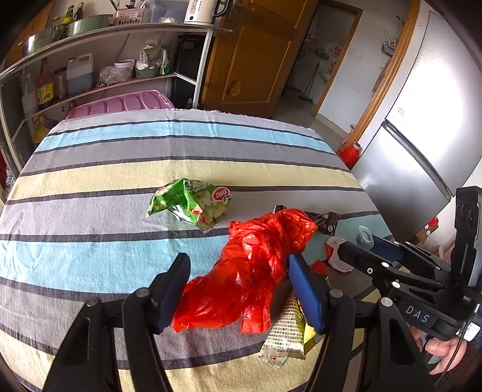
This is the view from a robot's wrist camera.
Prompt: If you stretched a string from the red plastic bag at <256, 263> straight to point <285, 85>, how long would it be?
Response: 3.19 m

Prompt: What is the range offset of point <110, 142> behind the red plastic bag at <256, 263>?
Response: 0.10 m

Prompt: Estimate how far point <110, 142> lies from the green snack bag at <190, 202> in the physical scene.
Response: 0.18 m

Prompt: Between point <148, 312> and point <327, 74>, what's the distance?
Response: 3.97 m

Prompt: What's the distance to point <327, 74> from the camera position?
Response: 2.56 m

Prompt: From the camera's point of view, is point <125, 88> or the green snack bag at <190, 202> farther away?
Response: Point <125, 88>

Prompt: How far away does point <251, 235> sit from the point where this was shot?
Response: 0.11 m

